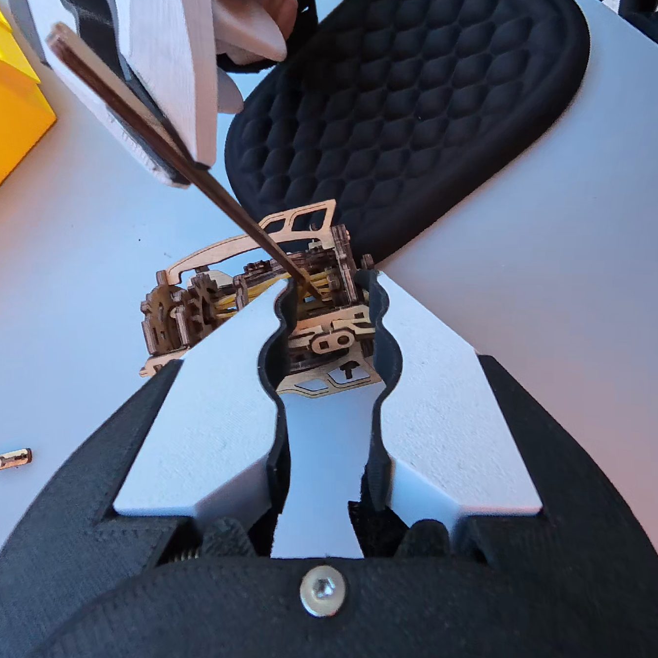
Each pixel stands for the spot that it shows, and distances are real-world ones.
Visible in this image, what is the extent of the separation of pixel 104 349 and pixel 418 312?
234 millimetres

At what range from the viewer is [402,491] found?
71 millimetres

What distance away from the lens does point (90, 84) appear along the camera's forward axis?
0.240ft

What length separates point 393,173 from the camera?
0.190m

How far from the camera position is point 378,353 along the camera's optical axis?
0.351 feet

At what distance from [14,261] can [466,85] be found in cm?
33.1

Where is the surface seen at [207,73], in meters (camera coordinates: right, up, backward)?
(-0.028, 0.059, -0.089)

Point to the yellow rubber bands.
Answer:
(313, 285)

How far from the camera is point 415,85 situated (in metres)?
0.190

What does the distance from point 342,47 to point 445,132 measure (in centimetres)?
7.7

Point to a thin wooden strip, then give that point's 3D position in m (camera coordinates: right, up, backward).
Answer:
(191, 170), at (-0.032, 0.038, -0.092)

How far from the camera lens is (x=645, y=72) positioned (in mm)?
171

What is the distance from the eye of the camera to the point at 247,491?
0.231 ft

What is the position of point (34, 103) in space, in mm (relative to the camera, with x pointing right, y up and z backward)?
(-208, 161, -280)

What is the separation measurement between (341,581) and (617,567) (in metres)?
0.039

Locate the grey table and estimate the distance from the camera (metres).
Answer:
(605,302), 0.172 metres

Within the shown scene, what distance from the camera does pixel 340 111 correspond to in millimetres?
203
